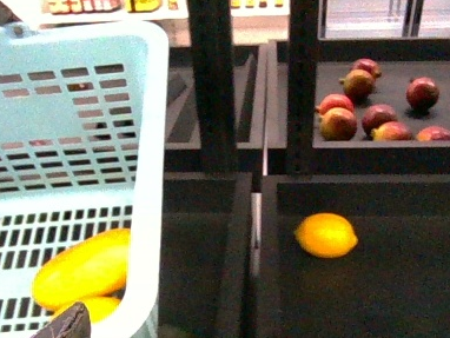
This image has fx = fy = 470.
> Suppose the frame were flipped horizontally; would the lemon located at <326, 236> then be leftward of the small yellow fruit located at <93, 267>?
yes
> To blur out the lemon for privacy, which half of the image should I blur, left or right?
right
> If the small yellow fruit located at <93, 267> were pushed sideways until it fit snugly against the red apple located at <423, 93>, which way would it travel in the photo, right or left?
right
> If the camera may only move in a straight line, which of the lemon or the red apple is the longer trip to bump?
the red apple
> If the items were listed from top to bottom as they appear in the image, would the lemon come before the red apple?
no
